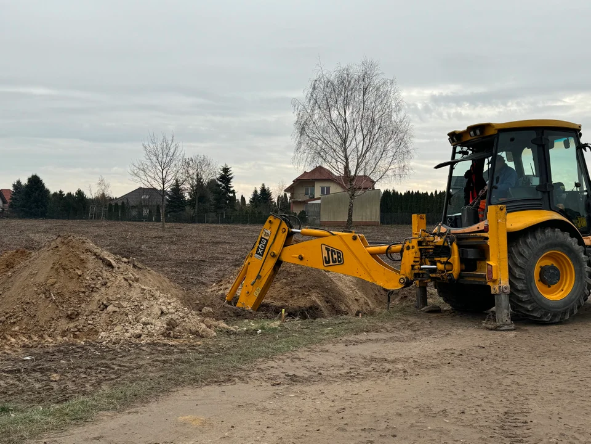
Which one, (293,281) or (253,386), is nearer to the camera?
(253,386)

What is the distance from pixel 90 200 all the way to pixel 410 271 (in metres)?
66.7

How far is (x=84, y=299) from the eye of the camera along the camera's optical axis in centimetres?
792

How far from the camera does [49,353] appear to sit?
21.7ft

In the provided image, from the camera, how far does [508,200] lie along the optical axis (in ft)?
26.6

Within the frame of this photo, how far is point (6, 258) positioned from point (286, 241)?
18.1 feet

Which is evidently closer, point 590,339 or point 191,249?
point 590,339

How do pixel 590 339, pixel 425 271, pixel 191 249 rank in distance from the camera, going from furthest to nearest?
1. pixel 191 249
2. pixel 425 271
3. pixel 590 339

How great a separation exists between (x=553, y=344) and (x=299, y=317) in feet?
12.6

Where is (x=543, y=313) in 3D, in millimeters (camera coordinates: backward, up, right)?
(-7844, -1207, 3280)

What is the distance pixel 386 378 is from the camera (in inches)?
222

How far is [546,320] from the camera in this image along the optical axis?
789 centimetres

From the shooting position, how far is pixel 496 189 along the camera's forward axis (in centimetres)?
812

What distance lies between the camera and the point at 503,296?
7.64 metres

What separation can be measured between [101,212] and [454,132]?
57090mm

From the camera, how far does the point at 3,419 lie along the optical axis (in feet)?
15.3

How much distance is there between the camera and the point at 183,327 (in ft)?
24.7

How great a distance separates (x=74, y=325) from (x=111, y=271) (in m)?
1.27

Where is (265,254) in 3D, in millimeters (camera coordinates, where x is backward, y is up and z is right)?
(-8820, -480, -443)

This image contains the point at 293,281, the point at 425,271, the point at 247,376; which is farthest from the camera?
the point at 293,281

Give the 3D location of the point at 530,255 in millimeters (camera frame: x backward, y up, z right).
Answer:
(-7770, -439, 3071)

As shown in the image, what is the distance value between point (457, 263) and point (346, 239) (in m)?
1.55

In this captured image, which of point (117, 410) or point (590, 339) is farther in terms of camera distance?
point (590, 339)
